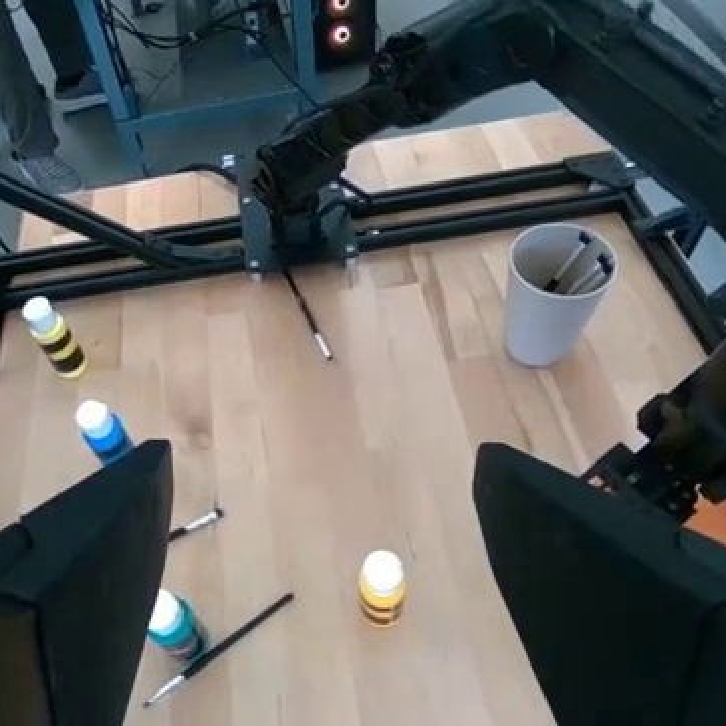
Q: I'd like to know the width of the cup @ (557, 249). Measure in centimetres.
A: 7.5 centimetres.
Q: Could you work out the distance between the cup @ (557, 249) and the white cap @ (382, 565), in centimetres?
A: 32.6 centimetres.
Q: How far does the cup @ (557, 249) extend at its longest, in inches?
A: 4.7 inches.
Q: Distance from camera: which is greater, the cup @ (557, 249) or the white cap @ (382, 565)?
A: The cup.
